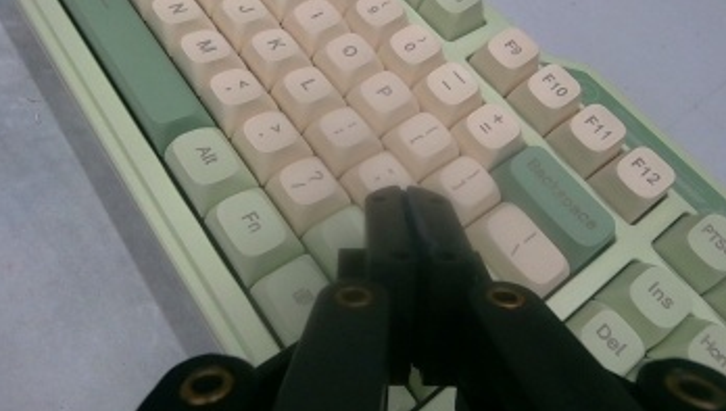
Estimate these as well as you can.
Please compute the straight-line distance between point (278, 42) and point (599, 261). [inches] Around 4.6 in.
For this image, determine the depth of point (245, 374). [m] Around 0.061 m.
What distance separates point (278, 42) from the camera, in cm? Around 14.4 cm.
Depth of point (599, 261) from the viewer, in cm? Around 12.7 cm.
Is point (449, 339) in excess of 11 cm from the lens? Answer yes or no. No.
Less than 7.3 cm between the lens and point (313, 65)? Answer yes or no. No.
